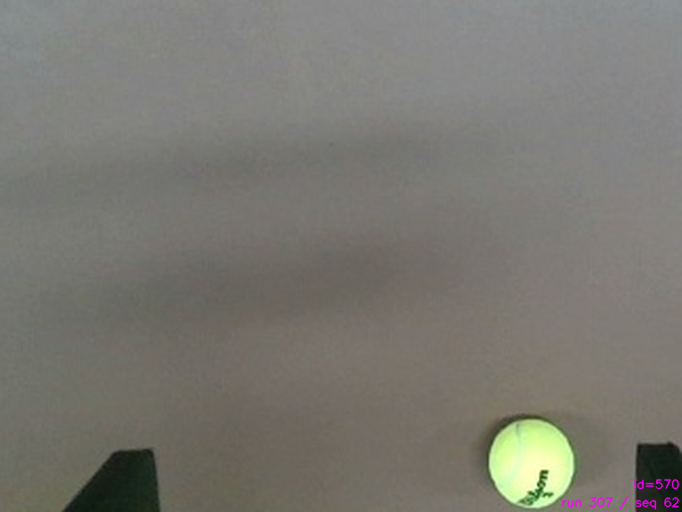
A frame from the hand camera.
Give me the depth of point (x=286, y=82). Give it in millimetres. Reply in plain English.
Along the camera's viewing axis, point (x=286, y=82) is 632 mm out.

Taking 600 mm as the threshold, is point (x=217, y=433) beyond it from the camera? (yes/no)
Yes.

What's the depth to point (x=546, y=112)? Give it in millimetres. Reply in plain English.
The z-distance from the camera to point (x=546, y=112) is 608 mm.

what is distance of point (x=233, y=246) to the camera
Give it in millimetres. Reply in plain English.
Point (x=233, y=246) sits 681 mm from the camera.

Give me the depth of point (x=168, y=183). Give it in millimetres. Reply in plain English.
From where the picture was taken, point (x=168, y=183) is about 672 mm away.

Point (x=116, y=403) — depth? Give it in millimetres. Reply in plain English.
The distance between the lens and point (x=116, y=403) is 741 mm.

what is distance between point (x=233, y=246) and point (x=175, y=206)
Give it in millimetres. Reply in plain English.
The Euclidean distance from point (x=233, y=246) to point (x=175, y=206) measures 57 mm.

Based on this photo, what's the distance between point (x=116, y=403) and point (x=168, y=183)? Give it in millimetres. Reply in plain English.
Point (x=116, y=403) and point (x=168, y=183) are 202 mm apart.

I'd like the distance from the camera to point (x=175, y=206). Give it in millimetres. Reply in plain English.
In camera coordinates, point (x=175, y=206) has a depth of 678 mm.

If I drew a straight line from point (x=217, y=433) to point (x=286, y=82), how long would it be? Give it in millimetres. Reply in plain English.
Between point (x=217, y=433) and point (x=286, y=82), the distance is 309 mm.

